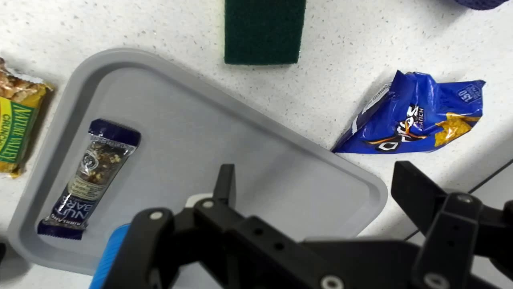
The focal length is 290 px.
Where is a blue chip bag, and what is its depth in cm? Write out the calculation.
Pixel: (421, 112)
Opposite edges: (407, 152), (410, 72)
Size in the image = √((410 - 407)² + (152 - 72)²) = 80 px
Physical size ≈ 9.0 cm
Distance = focal length × physical size / size in the image = 290 × 9.0 / 80 = 32.6 cm
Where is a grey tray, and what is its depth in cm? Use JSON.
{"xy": [312, 194], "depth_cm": 40.0}
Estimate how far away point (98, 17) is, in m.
0.24
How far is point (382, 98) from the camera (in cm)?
29.0
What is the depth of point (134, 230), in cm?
9.8
